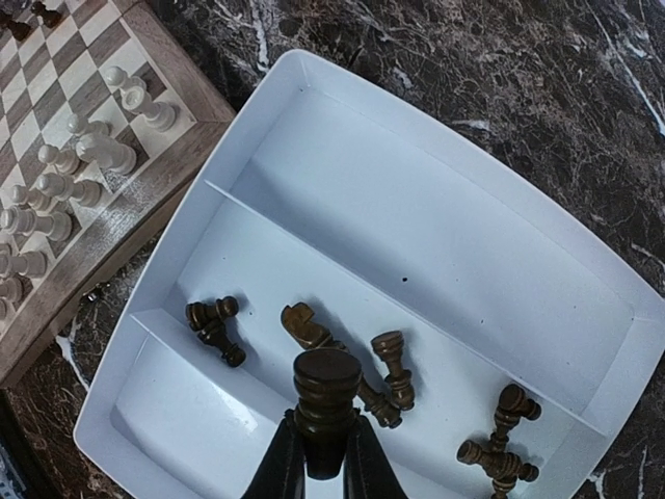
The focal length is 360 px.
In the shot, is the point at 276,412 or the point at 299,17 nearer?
the point at 276,412

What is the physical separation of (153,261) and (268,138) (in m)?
0.092

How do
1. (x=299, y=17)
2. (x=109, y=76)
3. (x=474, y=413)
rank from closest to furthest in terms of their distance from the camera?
1. (x=109, y=76)
2. (x=474, y=413)
3. (x=299, y=17)

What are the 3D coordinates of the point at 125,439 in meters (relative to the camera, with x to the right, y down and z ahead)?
(-0.134, 0.128, 0.193)

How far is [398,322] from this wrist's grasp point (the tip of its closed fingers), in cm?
9.7

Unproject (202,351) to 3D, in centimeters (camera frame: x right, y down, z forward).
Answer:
(-6.5, 5.4, 17.8)

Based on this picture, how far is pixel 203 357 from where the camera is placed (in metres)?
0.174

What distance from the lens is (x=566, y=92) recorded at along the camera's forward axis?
0.179 m

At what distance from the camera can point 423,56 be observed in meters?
0.189

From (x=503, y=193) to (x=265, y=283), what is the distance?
13.5 centimetres

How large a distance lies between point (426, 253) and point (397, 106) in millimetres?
76

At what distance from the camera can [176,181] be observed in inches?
6.85

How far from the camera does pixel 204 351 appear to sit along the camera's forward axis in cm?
17.9

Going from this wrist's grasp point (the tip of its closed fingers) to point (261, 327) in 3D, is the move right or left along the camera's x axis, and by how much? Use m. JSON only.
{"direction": "left", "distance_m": 0.034}

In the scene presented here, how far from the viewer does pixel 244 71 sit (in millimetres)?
200

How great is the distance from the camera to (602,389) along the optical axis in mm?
162

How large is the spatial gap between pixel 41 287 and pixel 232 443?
6.24 inches

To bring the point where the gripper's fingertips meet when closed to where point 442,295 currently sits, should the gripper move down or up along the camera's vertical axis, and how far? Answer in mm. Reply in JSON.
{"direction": "up", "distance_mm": 28}

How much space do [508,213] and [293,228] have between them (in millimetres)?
119

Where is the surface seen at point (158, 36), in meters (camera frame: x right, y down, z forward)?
(-0.104, -0.134, 0.180)

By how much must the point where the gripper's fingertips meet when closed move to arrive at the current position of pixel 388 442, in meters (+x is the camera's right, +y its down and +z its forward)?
(0.036, 0.055, 0.084)

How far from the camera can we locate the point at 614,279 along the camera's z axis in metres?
0.156

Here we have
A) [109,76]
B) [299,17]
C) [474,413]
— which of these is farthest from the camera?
[299,17]

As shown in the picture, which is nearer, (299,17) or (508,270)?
(508,270)

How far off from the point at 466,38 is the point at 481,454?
24.9cm

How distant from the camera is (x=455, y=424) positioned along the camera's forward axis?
0.175 meters
